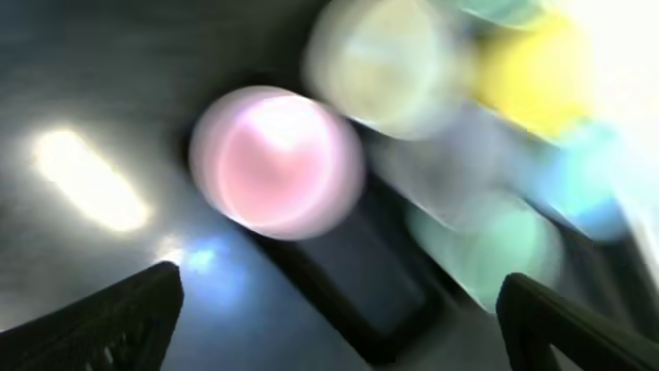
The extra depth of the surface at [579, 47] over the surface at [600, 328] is 6.2 in.
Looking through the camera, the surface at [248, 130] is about 6.3 in away.
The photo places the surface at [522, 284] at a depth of 3.2 in.
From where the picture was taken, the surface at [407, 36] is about 8.0 in away.
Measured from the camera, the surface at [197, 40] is 8.9 in away.
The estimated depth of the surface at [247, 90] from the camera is 9.5 in.
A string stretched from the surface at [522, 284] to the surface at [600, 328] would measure 0.8 in.
